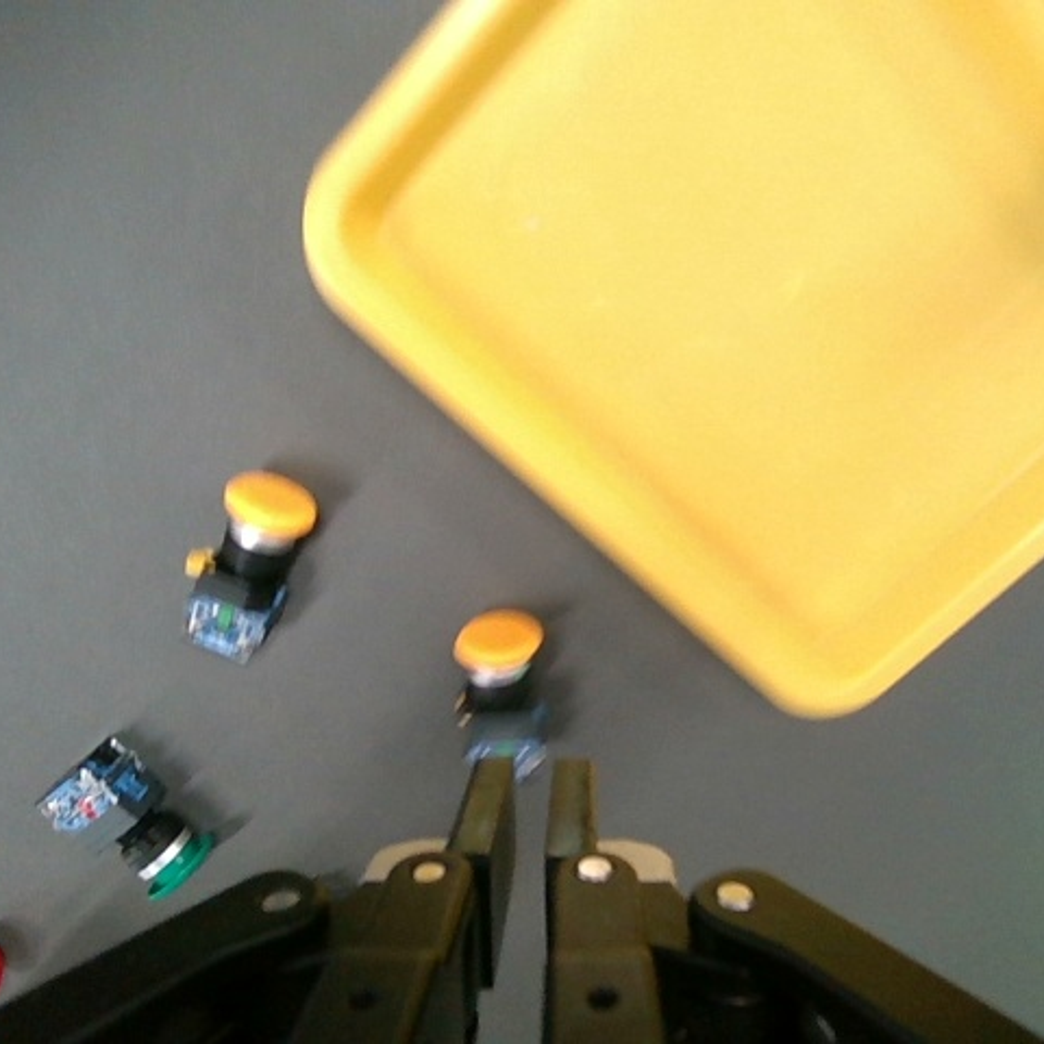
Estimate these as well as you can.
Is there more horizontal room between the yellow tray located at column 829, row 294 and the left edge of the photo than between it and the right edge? Yes
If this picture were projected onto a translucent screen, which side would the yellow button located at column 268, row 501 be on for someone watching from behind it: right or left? Right
